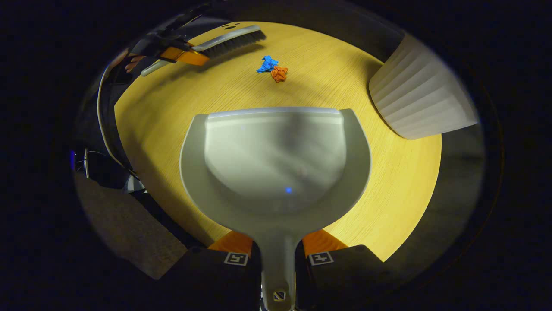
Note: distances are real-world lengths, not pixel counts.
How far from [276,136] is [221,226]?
0.590 ft

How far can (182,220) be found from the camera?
184mm

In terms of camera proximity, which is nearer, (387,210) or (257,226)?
(257,226)

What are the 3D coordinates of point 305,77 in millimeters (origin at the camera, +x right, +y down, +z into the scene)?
(56, -183, 223)

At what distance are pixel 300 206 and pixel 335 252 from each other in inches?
3.15

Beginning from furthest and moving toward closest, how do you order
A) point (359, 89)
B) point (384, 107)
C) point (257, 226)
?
point (359, 89), point (384, 107), point (257, 226)

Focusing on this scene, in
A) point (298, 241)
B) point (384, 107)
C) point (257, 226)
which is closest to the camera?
point (298, 241)

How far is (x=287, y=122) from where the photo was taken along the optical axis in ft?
0.54

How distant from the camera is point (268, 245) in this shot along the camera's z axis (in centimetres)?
8.6

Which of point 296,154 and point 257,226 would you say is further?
point 296,154

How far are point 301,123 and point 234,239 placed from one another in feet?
0.52

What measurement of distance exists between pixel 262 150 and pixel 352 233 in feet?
0.71

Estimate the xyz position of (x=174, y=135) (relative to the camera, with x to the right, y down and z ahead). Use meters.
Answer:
(-0.196, -0.051, 0.206)

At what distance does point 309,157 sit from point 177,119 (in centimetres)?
25.5

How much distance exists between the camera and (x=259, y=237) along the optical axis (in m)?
0.09

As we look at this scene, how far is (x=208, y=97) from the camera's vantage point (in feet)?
0.71

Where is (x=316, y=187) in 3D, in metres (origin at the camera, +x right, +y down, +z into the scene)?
(0.045, 0.036, 0.148)

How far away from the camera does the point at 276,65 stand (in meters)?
0.22

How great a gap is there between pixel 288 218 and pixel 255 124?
12.9 cm

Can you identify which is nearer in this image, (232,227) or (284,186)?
(232,227)

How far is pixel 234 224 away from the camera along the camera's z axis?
107 mm

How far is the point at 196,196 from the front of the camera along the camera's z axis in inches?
4.33

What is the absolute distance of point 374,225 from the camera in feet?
0.59
